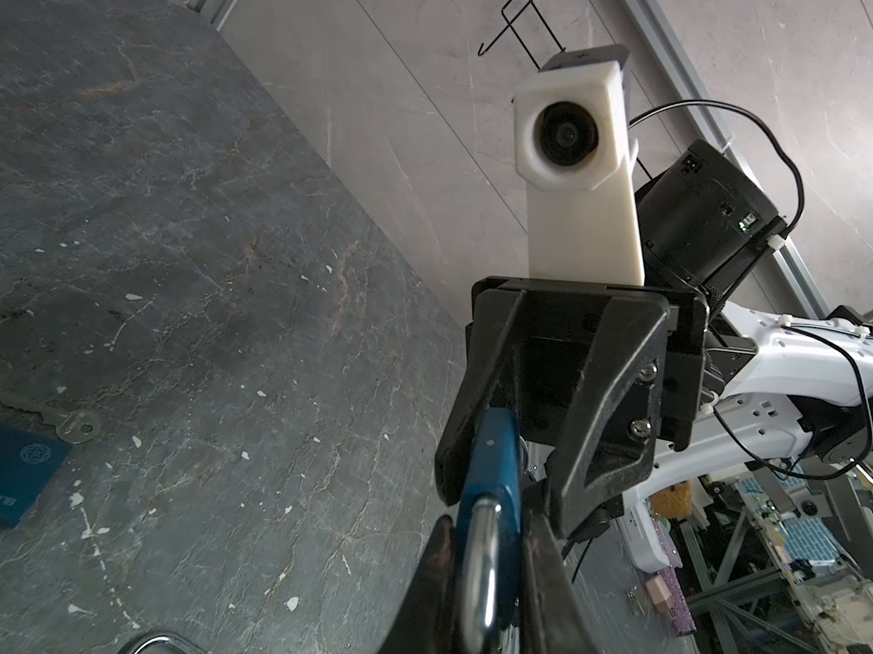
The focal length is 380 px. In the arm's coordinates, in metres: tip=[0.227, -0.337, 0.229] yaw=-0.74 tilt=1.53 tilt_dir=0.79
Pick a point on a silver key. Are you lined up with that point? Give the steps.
Silver key: pixel (79, 423)
Spot straight below the gripper: (488, 545)
Offset right in the image: about -0.114 m
Offset up in the image: about 0.104 m
Image right, in the arm's axes = (cos(yaw), sin(yaw)) = (cos(-0.74), sin(-0.74)) = (0.738, -0.674)
Image up, in the arm's axes = (-sin(yaw), cos(yaw)) = (0.674, 0.738)
Move = offset right * image right + offset up * image up = -0.114 * (0.738, -0.674) + 0.104 * (0.674, 0.738) = (-0.014, 0.154) m
Goal = tip + move = (0.227, -0.337) + (-0.014, 0.154) = (0.213, -0.183) m
Length of the move = sqrt((-0.014)^2 + 0.154^2) = 0.155 m
Lined up (within 0.02 m)? 0.155 >= 0.02, so no
